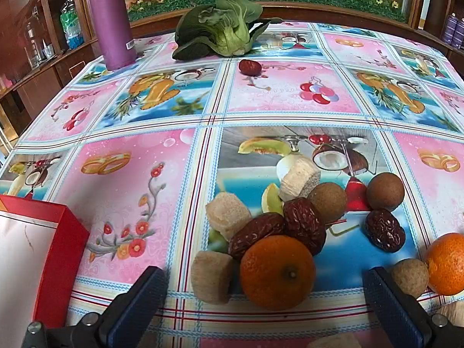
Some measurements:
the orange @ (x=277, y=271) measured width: 3cm.
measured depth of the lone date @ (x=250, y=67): 23cm.
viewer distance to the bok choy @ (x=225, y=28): 23cm.
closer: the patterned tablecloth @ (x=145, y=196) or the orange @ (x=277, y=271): The orange.
